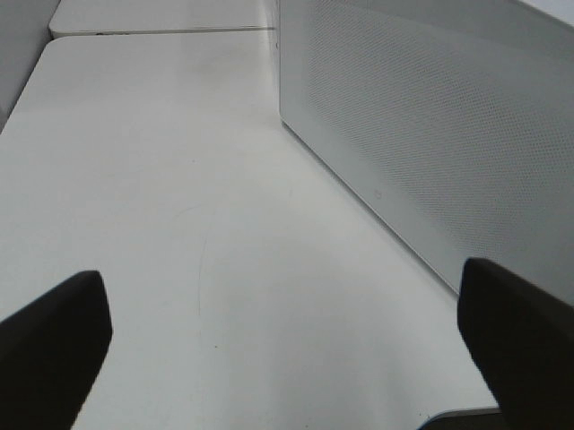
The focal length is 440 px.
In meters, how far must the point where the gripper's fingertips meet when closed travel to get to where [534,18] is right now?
0.21

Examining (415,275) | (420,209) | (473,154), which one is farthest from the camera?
(415,275)

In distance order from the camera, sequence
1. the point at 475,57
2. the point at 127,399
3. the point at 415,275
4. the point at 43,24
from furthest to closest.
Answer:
the point at 43,24 → the point at 415,275 → the point at 127,399 → the point at 475,57

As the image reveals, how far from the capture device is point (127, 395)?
1.139ft

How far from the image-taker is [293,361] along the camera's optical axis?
1.194ft

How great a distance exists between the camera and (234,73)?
612 mm

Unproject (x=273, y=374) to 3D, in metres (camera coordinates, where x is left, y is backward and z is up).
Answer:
(0.009, -0.357, -0.144)

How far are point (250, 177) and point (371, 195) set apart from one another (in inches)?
5.32

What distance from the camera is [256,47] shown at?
2.143 ft

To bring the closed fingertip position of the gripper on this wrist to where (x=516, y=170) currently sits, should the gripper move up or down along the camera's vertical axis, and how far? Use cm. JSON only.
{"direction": "up", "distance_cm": 4.7}

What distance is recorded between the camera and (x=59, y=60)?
628 mm

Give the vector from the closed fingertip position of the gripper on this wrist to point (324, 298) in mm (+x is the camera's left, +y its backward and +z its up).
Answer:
(-35, -279, -62)

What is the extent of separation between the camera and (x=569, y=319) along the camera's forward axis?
0.09m

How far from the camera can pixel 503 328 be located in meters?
0.10

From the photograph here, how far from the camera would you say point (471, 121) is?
296 mm

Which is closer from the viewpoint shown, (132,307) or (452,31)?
(452,31)

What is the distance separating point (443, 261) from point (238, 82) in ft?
1.17

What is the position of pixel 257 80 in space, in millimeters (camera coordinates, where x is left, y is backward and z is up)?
(37, -603, 157)

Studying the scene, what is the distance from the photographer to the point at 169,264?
0.42 m

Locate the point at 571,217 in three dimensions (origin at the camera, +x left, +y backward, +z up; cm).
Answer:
(-16.9, -26.4, -1.3)

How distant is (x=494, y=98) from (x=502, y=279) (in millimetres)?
203

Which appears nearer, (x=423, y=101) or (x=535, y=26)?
(x=535, y=26)

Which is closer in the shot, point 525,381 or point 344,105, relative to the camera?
point 525,381

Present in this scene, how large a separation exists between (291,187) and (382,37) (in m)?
0.20

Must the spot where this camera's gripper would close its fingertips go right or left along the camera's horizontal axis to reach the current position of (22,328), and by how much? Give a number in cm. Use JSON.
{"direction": "left", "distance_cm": 5.2}

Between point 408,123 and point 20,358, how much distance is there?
31.4 cm

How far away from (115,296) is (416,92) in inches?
12.14
